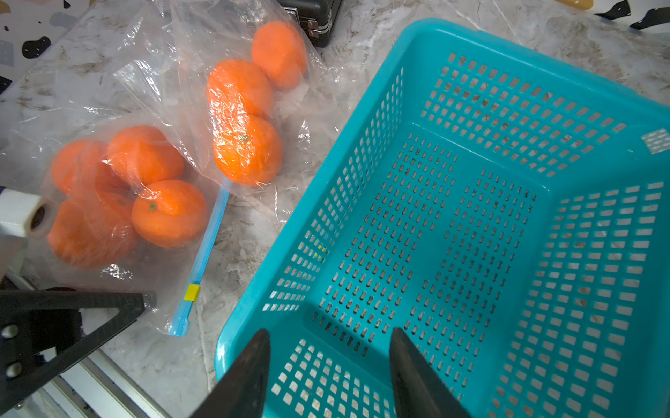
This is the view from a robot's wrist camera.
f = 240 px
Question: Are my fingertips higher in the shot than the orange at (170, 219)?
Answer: No.

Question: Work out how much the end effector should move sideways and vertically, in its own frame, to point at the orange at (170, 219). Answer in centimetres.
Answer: It's 17.2 centimetres left and 3.6 centimetres down.

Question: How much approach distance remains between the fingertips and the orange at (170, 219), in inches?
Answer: Around 6.1 inches to go.

